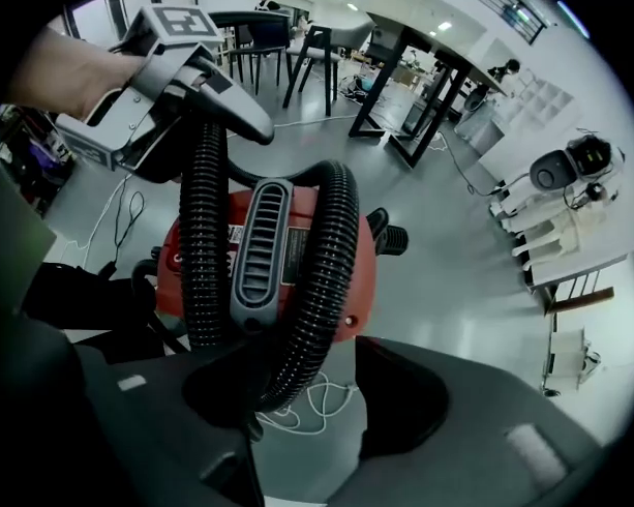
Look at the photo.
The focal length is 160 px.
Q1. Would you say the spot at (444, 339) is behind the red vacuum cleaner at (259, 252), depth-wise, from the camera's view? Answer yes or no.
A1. yes

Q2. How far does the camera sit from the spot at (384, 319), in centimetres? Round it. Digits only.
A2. 59

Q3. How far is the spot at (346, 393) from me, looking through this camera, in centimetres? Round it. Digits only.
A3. 46

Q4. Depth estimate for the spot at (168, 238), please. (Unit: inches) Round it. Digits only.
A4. 6

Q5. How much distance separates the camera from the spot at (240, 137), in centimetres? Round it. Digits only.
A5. 79

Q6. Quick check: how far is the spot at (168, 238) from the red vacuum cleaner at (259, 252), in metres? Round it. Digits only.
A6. 0.14

